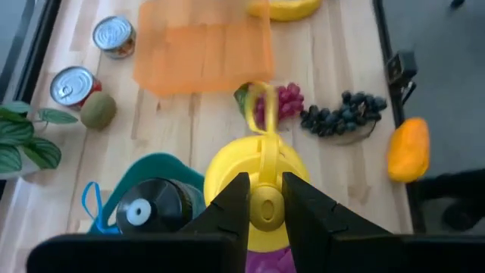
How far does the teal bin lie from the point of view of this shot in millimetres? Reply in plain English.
The teal bin sits 342 mm from the camera.
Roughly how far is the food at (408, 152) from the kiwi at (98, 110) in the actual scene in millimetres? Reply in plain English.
A string stretched from the food at (408, 152) to the kiwi at (98, 110) would measure 536 mm.
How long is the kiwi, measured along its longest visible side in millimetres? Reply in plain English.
The span of the kiwi along its longest direction is 73 mm.
